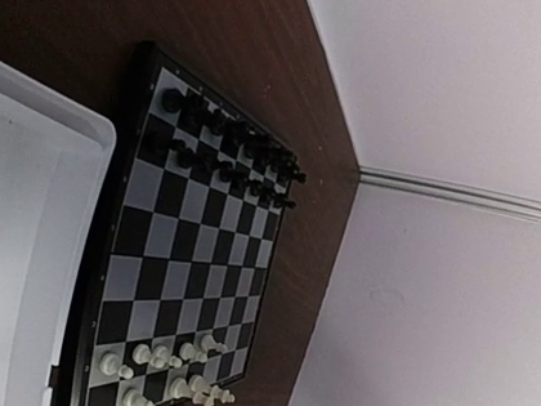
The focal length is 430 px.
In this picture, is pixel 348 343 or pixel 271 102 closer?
pixel 271 102

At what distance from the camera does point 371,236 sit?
0.900m

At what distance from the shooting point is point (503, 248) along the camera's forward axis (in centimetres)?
80.3

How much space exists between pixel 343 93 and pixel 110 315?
1.830 ft

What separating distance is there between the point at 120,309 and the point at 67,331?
0.042m

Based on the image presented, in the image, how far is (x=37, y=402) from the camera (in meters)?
0.197

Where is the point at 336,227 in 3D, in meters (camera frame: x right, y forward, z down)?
(0.124, 0.801, 0.045)

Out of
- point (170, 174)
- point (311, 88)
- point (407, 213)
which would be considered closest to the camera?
point (170, 174)

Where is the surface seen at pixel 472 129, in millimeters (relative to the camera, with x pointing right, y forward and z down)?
(339, 674, -129)

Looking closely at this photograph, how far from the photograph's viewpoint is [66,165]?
0.741ft

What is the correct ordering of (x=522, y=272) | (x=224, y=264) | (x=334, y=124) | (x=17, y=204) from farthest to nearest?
1. (x=522, y=272)
2. (x=334, y=124)
3. (x=224, y=264)
4. (x=17, y=204)

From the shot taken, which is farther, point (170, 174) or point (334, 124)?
point (334, 124)

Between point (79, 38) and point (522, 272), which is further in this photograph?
point (522, 272)

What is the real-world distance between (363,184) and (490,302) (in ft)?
1.234

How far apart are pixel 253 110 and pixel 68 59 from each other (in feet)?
0.760

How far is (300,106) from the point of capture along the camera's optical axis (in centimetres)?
54.5

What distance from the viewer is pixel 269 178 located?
45.9 centimetres

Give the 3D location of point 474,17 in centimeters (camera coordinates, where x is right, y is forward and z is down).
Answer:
(25.1, 46.7, -23.5)

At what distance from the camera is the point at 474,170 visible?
785 mm

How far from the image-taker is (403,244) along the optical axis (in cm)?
87.1

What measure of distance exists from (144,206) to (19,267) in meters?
0.099

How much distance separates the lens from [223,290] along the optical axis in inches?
16.23

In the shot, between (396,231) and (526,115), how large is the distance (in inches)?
15.14
